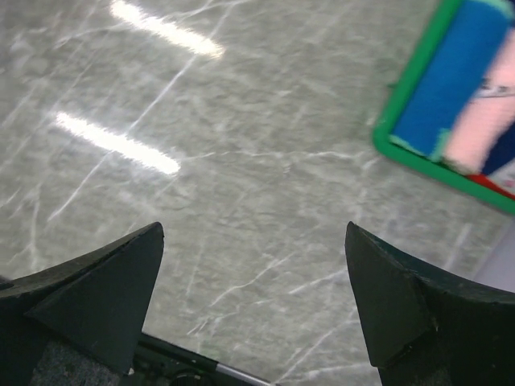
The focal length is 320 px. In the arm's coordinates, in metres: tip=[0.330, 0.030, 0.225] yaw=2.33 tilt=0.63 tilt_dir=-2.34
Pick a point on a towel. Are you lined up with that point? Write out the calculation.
Towel: at (472, 40)
Going straight down, the gripper lands at: (266, 162)
Gap right in the picture ≈ 0.171 m
Gap up in the picture ≈ 0.112 m
Picture right, in the arm's axes = (cos(yaw), sin(yaw)) = (cos(2.33), sin(2.33)) = (-0.688, 0.725)
Picture up, in the arm's axes = (-sin(yaw), cos(yaw)) = (-0.725, -0.688)
Move = gap right × picture right + gap up × picture up = 0.171 × (-0.688, 0.725) + 0.112 × (-0.725, -0.688) = (-0.199, 0.047) m
New position = tip + move = (0.330, 0.030) + (-0.199, 0.047) = (0.131, 0.077) m
Distance to move = √((-0.199)² + 0.047²) = 0.204 m
Lined up (within 0.02 m)? 0.204 ≥ 0.02, so no
